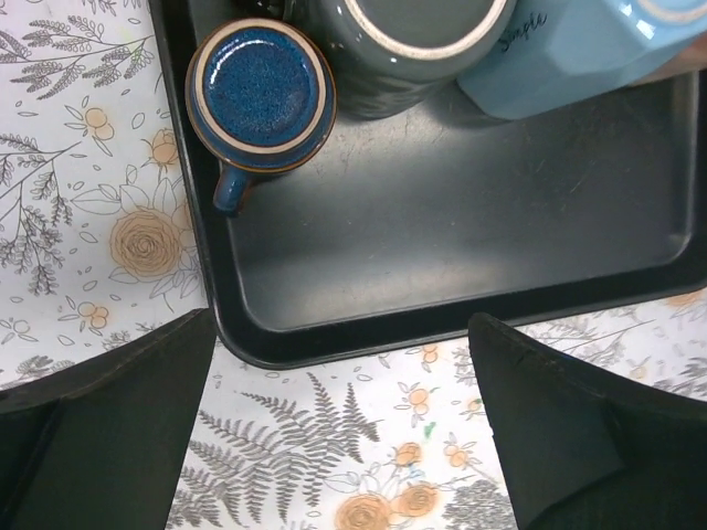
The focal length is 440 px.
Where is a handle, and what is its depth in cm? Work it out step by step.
Position in the image: (234, 181)
Opposite edges: (216, 186), (243, 195)
Size in pixels = √((243 - 216)² + (195 - 186)²) = 28 px
Real size ≈ 1.3 cm
Depth = focal length × real size / size in pixels = 440 × 1.3 / 28 = 20.4 cm
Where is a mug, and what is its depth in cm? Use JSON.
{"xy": [261, 96], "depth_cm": 16.8}
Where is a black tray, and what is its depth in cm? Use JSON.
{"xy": [431, 218], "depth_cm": 27.0}
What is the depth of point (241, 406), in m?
0.275
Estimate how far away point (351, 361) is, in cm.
28.2
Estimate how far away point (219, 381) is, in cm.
27.0
